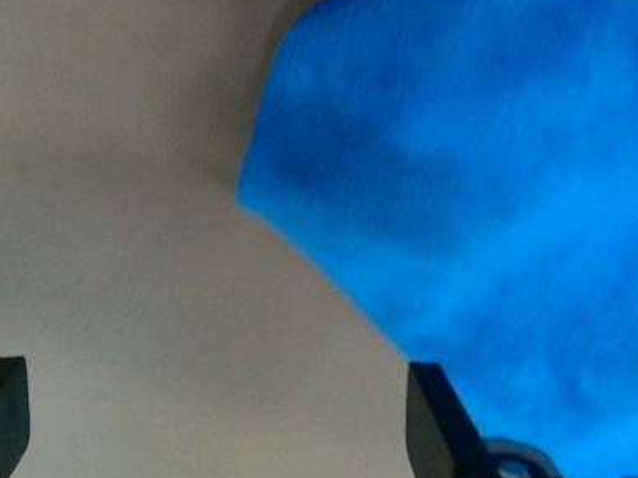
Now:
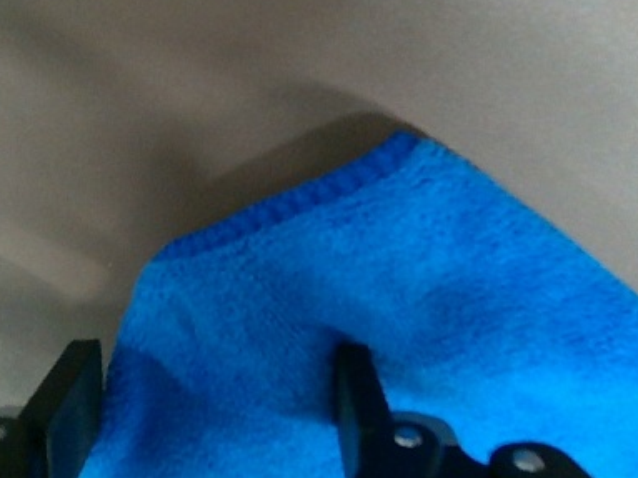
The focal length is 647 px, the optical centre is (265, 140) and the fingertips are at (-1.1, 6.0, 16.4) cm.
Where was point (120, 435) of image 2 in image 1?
[273, 160]
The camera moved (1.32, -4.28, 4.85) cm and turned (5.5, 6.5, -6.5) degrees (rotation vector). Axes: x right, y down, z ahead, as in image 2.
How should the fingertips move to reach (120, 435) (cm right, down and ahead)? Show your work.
In image 1: (273, 160)
Lens distortion: small
Corrected for the turn = (273, 160) rotated by (-5.5, -6.5, 6.5) degrees = (193, 219)
Shift in y = 219 - 435 = -216 px
Pixels from centre = 219 - 140 = 79 px
Depth = (focal length * move down - pixels from centre * move ahead) / shift = (647 * (-4.28) - 79 * 4.85) / (-216) = (-2769.16 - 383.15) / (-216) = -3152.31 / (-216) = 14.6 cm
Right of the camera = (x - centre x) * depth / focal length = (120 - 265) * 14.6 / 647 = -3.3 cm
Down from the camera = (y - centre y) * depth / focal length = (435 - 140) * 14.6 / 647 = 6.7 cm
Offset = (right, down, depth) - fingertips = (-3.3, 6.7, 14.6) - (-1.1, 6.0, 16.4) = (-2.2, 0.7, -1.8) cm
Between the fingers? maybe
